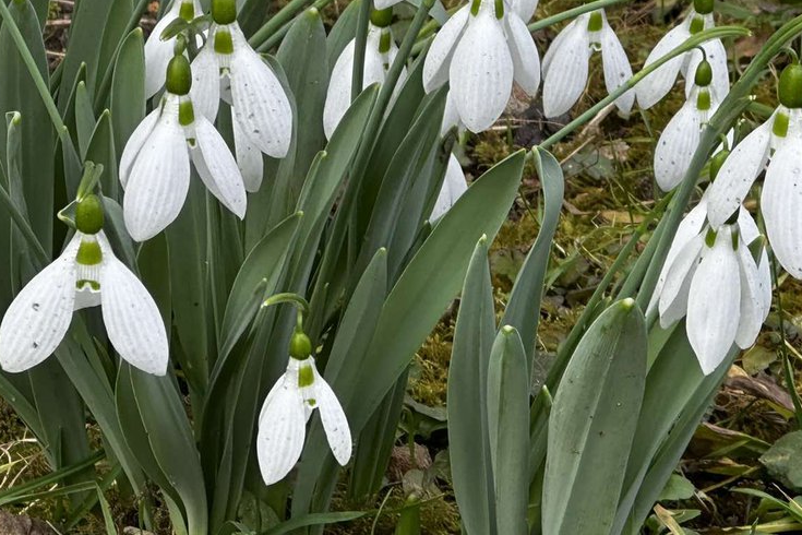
**Question:** Roughly how much farther back than the drooping flower bell @ (788, 178) is the spot at (205, 214)? Use a full sentence.
**Answer:** From the viewpoint, the spot at (205, 214) is farther than the drooping flower bell @ (788, 178) by approximately 10.6 centimeters.

**Question:** How far is the drooping flower bell @ (788, 178) away from the white petal @ (795, 206)? Use a full sentence.
**Answer:** The drooping flower bell @ (788, 178) and the white petal @ (795, 206) sit about 0.5 centimeters from each other.

**Question:** What's the z-distance of the white petal @ (795, 206) from the camera? Use a full sentence.
**Answer:** The camera is separated from the white petal @ (795, 206) by 35.5 centimeters.

**Question:** How far does the camera sit from the spot at (595, 412)? Use a full sentence.
**Answer:** From the viewpoint of this photo, the spot at (595, 412) is 40.3 centimeters away.

**Question:** Depth to the spot at (524, 59), please. Use a full sentence.
**Answer:** The spot at (524, 59) sits 40.4 centimeters from the camera.

**Question:** Estimate the distance between the camera and the spot at (467, 58). Use a full sentence.
**Answer:** Looking through the camera, the spot at (467, 58) is about 38.8 centimeters away.

